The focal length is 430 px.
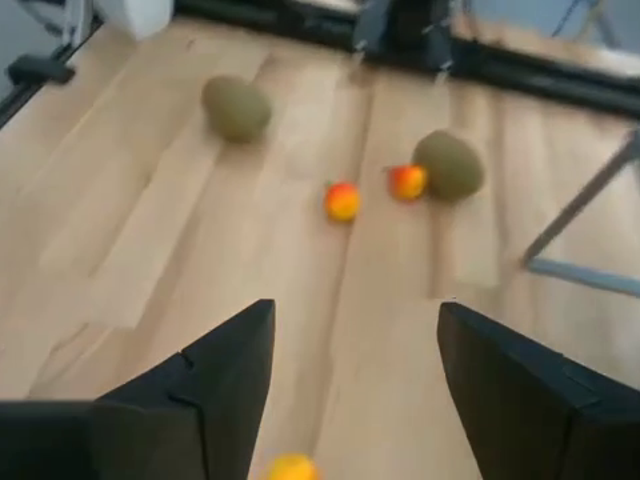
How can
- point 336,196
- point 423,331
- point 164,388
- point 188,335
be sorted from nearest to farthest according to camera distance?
point 164,388 < point 188,335 < point 423,331 < point 336,196

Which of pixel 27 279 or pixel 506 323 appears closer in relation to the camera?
pixel 27 279

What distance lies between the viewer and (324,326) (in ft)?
1.08

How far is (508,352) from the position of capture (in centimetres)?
7.6

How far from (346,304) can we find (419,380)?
0.258 ft

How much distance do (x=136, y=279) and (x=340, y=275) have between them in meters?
0.16

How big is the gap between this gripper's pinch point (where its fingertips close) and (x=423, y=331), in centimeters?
24.5

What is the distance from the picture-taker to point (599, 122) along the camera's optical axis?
547 millimetres

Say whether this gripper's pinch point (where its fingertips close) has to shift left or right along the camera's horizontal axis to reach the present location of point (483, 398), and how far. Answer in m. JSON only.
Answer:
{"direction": "right", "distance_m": 0.020}

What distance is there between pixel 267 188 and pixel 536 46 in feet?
1.66

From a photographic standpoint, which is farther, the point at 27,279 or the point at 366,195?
the point at 366,195

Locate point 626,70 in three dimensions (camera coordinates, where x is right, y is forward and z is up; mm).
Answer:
(452, 632, 251)

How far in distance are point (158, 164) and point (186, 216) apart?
0.07 metres

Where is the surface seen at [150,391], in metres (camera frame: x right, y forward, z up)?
(-0.024, 0.062, -0.022)

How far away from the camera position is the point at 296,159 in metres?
0.43

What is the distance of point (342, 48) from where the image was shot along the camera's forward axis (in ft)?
1.82

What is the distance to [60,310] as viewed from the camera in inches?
12.21

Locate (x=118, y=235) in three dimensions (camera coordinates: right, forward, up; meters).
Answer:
(-0.163, 0.352, 0.004)

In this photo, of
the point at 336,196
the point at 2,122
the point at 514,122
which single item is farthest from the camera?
the point at 514,122

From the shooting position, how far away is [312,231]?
0.38 meters

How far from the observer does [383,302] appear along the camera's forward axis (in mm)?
349

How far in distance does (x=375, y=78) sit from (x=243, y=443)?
51.9cm

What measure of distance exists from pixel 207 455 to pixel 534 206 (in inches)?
17.66

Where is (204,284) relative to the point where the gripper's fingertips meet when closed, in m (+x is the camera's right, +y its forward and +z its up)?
(-0.101, 0.228, -0.015)

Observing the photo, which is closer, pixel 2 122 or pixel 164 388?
pixel 164 388

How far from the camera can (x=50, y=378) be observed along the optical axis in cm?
28.2

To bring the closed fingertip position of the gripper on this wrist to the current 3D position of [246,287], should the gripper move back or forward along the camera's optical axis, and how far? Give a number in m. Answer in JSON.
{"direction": "forward", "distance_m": 0.232}
